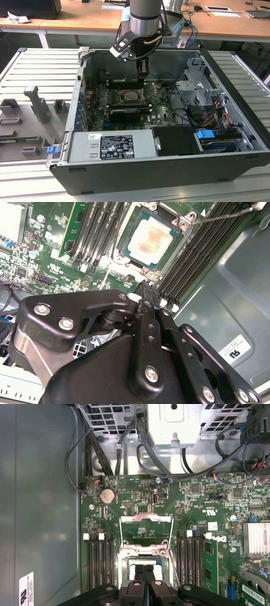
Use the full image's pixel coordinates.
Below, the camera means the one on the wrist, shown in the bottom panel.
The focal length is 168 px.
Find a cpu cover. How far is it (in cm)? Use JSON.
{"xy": [146, 518], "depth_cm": 23.0}
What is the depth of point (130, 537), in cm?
23.4
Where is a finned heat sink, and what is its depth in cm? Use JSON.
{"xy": [255, 538], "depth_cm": 21.7}
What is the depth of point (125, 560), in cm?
23.1
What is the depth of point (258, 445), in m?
0.236
